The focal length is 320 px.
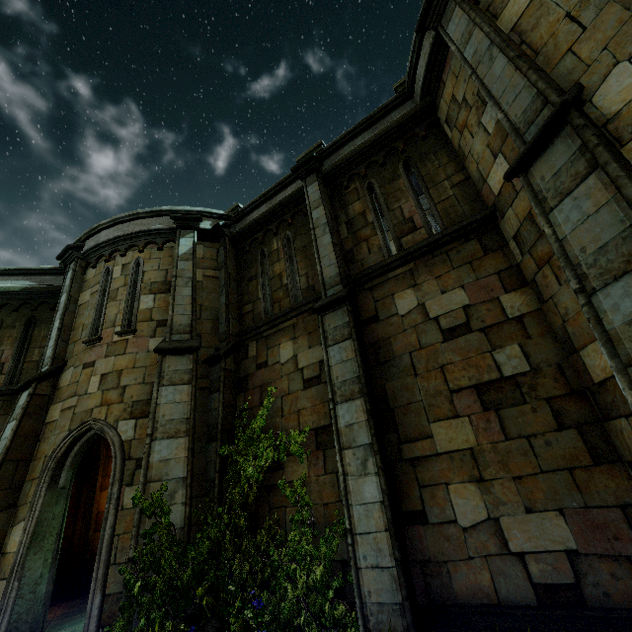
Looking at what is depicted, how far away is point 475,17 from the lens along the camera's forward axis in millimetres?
5293

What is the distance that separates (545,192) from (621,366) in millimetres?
2249

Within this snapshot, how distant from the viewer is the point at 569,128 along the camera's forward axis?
3682 mm

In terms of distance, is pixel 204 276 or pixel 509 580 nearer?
pixel 509 580

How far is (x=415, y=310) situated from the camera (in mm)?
6090

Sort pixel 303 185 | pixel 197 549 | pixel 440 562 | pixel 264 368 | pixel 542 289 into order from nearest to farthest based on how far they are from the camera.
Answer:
pixel 440 562 → pixel 542 289 → pixel 197 549 → pixel 264 368 → pixel 303 185

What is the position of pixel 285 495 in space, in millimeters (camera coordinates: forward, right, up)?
(5949, -567, -3374)

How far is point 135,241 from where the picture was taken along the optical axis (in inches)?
388

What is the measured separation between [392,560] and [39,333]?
1247cm

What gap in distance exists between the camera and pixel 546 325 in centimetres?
473

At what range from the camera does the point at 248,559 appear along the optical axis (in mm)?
5684

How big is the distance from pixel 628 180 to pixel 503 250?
257cm

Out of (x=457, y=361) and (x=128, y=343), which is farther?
(x=128, y=343)

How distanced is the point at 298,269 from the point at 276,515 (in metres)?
5.65

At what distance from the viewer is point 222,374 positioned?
305 inches

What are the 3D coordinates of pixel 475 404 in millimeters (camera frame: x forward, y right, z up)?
(4852, 2449, -1357)

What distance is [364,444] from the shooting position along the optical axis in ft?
16.6

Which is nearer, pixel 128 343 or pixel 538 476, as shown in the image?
pixel 538 476

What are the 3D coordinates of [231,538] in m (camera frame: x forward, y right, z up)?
(5.98, -1.60, -4.21)

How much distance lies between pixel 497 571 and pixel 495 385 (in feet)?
7.70

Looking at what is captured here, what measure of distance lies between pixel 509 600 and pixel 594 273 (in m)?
3.95

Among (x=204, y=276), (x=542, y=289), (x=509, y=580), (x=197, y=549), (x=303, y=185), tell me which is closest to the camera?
(x=509, y=580)

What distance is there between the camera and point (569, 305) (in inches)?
170
